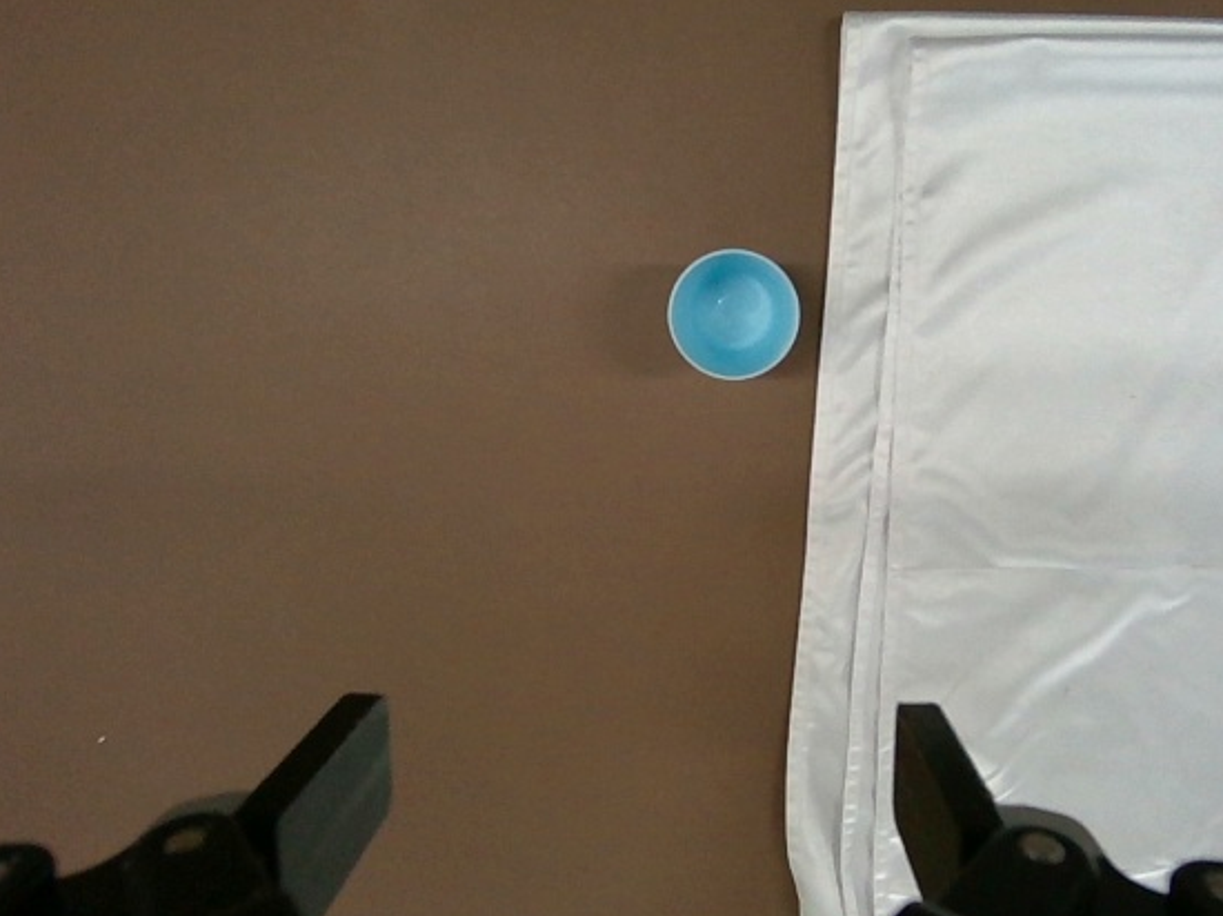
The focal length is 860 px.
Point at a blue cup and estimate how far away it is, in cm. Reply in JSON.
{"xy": [732, 307], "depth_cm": 58.6}
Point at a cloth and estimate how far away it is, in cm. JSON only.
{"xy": [1108, 468], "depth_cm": 59.0}
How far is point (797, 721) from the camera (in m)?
0.625
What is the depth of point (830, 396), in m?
0.591
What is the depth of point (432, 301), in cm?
59.5
